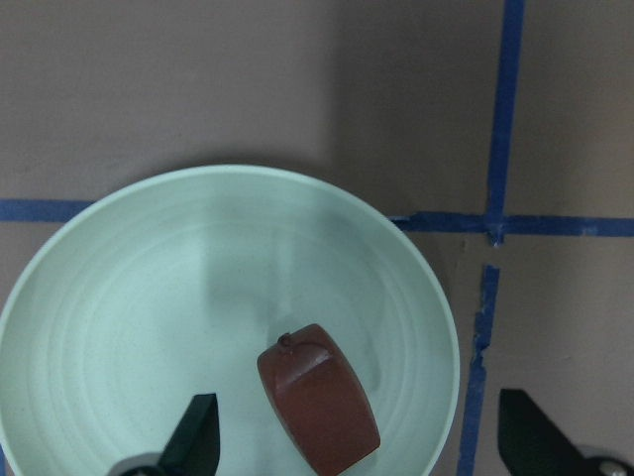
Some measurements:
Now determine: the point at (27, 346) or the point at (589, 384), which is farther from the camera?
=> The point at (589, 384).
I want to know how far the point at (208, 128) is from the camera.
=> 200 mm.
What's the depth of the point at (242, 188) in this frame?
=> 189 mm.
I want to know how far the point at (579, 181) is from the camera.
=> 227 mm.
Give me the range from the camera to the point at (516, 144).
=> 219 mm.
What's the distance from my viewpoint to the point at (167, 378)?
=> 216 mm.
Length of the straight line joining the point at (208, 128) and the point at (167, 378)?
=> 117 mm.
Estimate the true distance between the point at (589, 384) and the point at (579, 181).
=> 113 mm.
